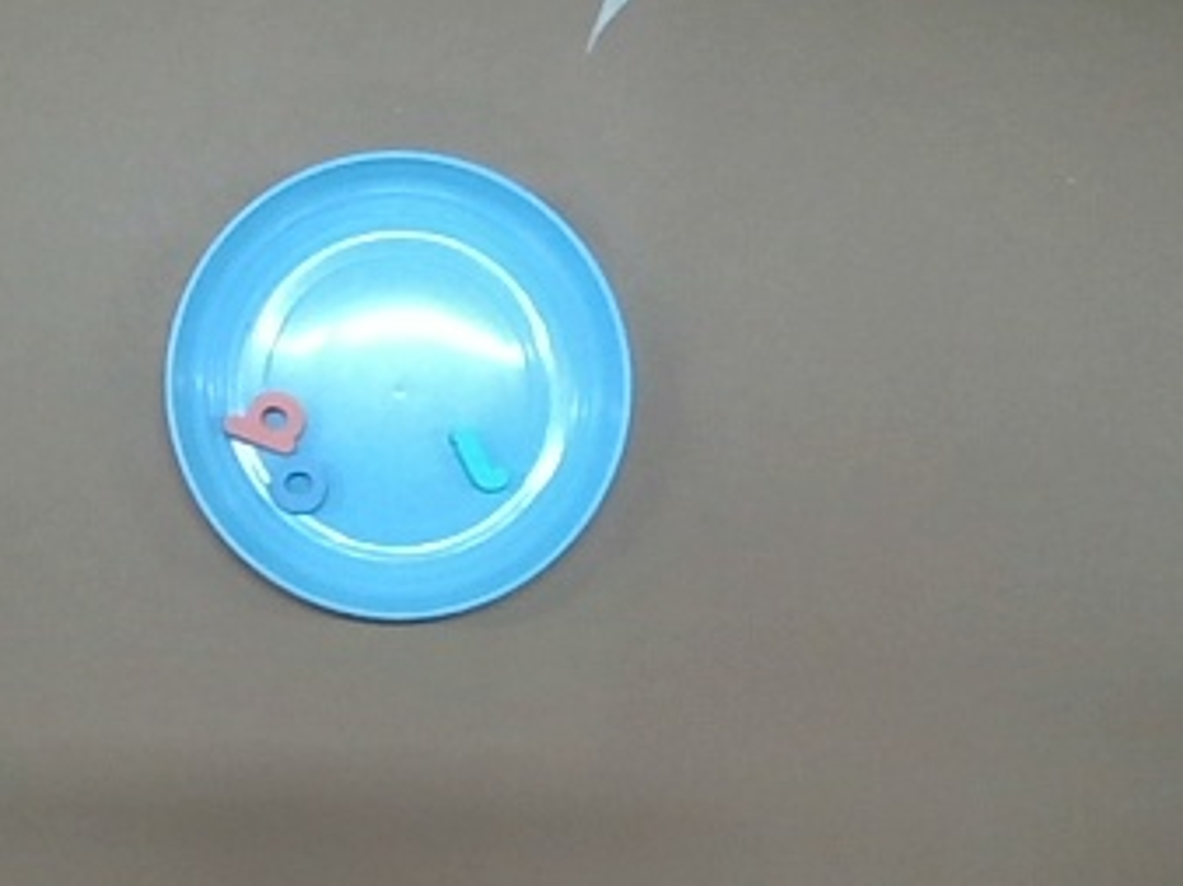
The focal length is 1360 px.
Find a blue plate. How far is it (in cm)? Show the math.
Location: (400, 344)
Edge pixels: (400, 155), (400, 618)
Span in pixels = 618 − 155 = 463 px
Actual span ≈ 19.8 cm
Distance from the camera = focal length × actual span ÷ span in pixels = 1360 × 19.8 ÷ 463 = 58.2 cm
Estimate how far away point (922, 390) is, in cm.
61.8
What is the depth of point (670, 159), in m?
0.603
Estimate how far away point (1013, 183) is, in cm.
61.5
